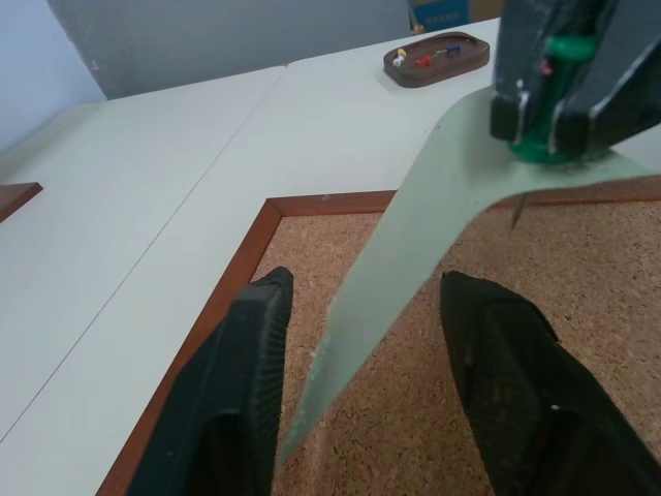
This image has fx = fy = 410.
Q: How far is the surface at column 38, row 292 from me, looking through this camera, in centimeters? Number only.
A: 27.5
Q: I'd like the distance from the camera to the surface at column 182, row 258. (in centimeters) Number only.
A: 26.0
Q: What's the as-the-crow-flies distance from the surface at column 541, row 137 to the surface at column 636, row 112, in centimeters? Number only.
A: 1.4
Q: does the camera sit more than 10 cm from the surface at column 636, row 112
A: nope
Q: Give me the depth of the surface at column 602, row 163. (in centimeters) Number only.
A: 6.9
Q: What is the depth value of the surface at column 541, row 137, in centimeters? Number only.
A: 7.2
